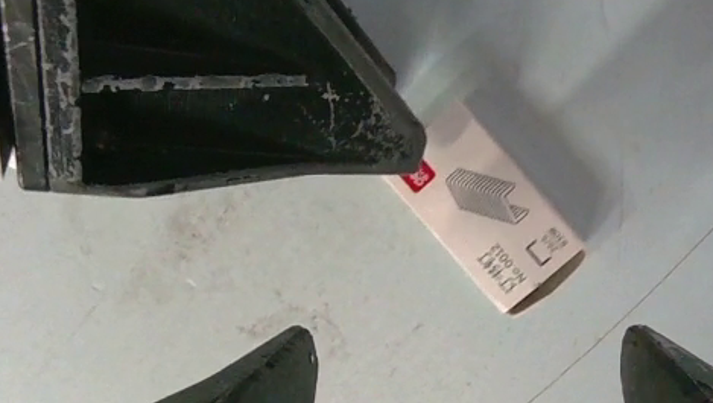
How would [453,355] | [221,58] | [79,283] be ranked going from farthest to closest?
1. [79,283]
2. [453,355]
3. [221,58]

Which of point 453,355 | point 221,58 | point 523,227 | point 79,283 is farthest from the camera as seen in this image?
point 79,283

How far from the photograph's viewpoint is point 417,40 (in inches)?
7.73

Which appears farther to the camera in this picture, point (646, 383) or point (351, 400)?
point (351, 400)

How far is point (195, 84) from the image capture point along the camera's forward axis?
13.6cm

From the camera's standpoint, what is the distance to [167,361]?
0.23 meters

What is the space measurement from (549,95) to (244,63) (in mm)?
90

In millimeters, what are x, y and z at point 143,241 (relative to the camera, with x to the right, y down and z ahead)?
(-67, 13, 225)

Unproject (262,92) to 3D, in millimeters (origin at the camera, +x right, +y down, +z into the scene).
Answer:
(-19, -23, 147)

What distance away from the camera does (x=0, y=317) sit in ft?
0.79

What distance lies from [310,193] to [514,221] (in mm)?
66

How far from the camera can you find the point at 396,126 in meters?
0.16

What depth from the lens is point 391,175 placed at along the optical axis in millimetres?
169

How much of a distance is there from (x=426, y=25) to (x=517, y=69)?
3.0cm

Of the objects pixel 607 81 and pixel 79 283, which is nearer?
pixel 607 81

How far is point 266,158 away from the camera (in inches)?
6.11

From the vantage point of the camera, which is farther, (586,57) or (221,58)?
(586,57)

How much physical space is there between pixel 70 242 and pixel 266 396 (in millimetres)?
140

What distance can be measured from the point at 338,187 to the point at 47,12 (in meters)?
0.10

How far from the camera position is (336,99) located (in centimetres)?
15.2

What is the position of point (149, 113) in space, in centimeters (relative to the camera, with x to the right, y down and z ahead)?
(-4.1, -1.8, 14.4)

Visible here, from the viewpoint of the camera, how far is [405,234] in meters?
0.20

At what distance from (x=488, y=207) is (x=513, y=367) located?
54 mm
